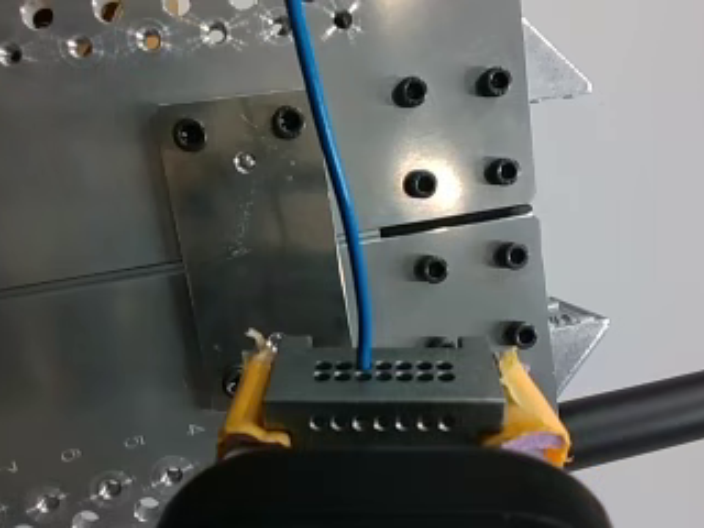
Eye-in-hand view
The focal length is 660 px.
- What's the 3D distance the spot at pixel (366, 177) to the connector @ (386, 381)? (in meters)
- roughly 0.119 meters
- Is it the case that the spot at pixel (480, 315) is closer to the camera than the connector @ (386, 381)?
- no
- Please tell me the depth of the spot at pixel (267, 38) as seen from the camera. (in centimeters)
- roughly 21.1 centimeters
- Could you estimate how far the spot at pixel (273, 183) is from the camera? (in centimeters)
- roughly 21.2 centimeters
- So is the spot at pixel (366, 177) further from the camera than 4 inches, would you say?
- yes
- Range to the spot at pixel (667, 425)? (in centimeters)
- roughly 28.8 centimeters
